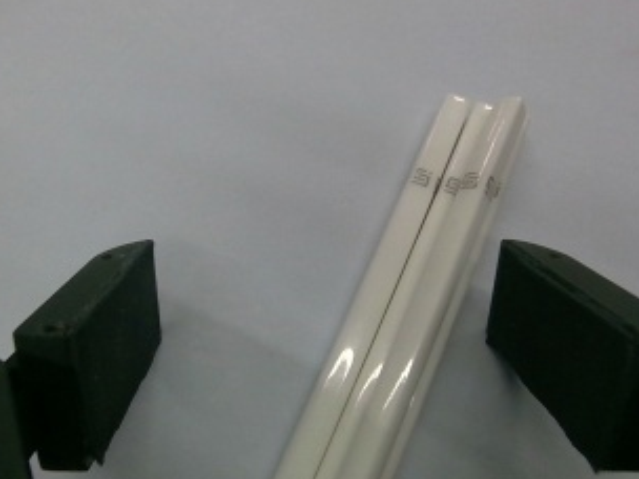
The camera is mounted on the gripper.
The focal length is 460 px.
Q1. Is the point at (631, 454) further away from the camera than the point at (387, 314)?
A1. No.

Q2. hey which is further back, the point at (137, 259) or the chopsticks at (410, 305)
Reply in plain English.
A2. It would be the chopsticks at (410, 305).

Q3. How big is the depth gap between the point at (637, 28) and the point at (202, 370)? No need to be exact. Reply in plain English.
A3. Around 6cm, I think.

